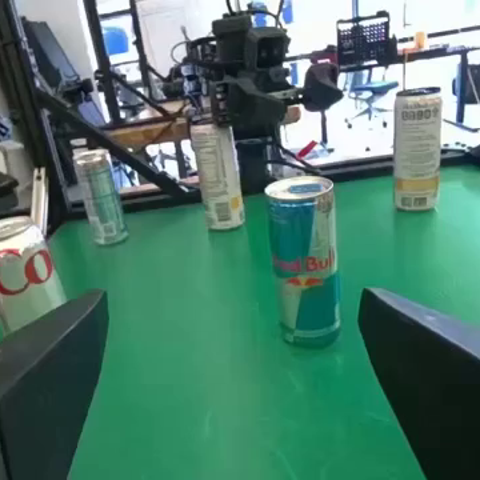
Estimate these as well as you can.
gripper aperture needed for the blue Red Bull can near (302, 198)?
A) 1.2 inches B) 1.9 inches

B

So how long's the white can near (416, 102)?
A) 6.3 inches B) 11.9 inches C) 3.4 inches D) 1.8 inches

A

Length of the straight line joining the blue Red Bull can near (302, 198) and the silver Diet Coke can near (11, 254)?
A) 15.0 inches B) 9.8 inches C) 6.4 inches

B

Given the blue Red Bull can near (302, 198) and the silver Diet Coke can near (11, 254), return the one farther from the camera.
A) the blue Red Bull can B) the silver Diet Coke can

B

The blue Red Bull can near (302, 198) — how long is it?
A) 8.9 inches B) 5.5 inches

B

